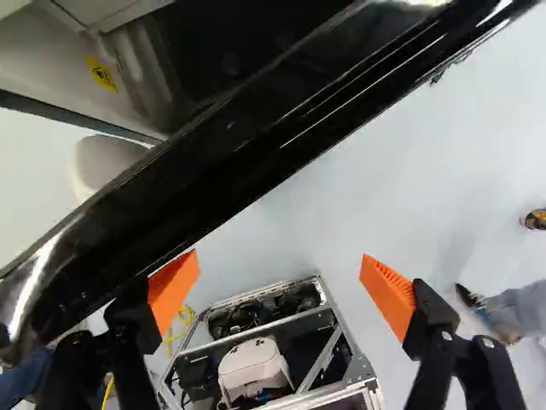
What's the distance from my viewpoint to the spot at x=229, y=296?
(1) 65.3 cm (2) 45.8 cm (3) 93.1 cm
(3) 93.1 cm
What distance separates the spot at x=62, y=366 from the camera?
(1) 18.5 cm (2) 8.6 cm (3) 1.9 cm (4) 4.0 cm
(2) 8.6 cm
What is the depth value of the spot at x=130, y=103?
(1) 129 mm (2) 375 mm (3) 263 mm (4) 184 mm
(3) 263 mm
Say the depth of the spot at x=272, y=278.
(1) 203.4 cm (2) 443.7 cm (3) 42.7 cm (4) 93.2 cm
(4) 93.2 cm
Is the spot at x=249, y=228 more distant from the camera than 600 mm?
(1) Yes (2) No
(1) Yes
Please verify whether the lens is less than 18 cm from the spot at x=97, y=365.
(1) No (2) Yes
(2) Yes
